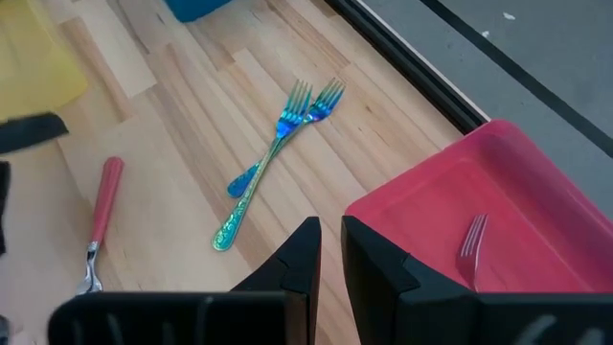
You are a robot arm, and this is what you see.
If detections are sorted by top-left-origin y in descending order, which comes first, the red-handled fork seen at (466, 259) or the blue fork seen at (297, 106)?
The red-handled fork
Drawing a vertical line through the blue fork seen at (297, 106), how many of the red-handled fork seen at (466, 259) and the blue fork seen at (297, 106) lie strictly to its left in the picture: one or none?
None
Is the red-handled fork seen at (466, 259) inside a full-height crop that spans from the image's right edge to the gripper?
Yes
